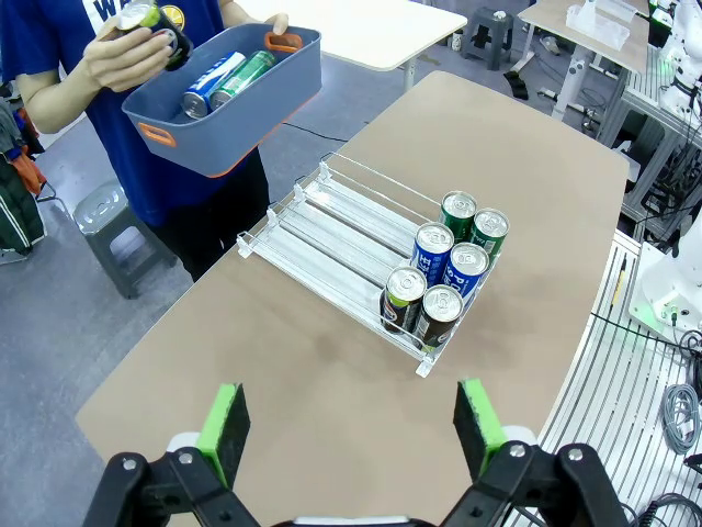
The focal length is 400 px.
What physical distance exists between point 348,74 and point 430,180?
2227mm

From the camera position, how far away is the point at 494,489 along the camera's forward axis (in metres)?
0.084

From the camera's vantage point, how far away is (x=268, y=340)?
0.589m

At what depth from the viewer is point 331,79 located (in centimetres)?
257.9

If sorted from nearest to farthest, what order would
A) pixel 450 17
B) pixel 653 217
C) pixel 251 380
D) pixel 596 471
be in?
1. pixel 596 471
2. pixel 251 380
3. pixel 450 17
4. pixel 653 217

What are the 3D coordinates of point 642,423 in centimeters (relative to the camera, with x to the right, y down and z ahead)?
(59.2, 32.0, 60.4)

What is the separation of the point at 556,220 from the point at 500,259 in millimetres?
171

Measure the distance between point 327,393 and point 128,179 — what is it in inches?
21.44

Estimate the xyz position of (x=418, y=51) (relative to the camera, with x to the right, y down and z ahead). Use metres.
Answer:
(0.205, -0.667, 1.086)

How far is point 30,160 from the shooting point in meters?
1.567

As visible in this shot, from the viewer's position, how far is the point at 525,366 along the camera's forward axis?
1.830 feet

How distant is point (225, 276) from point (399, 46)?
0.911m

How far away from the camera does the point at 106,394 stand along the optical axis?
0.534 meters

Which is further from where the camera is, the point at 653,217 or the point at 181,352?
the point at 653,217

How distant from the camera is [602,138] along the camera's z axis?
60.57 inches

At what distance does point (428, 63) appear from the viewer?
2.621m

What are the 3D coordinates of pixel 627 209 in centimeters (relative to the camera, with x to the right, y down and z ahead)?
(142.5, -29.6, 167.6)

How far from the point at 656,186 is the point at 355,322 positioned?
1928 mm

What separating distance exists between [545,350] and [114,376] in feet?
2.308

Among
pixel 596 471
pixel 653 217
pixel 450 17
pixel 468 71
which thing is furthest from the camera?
pixel 468 71

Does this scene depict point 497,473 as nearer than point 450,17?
Yes

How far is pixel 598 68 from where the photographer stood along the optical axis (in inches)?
103.77

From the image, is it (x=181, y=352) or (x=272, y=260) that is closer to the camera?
(x=181, y=352)
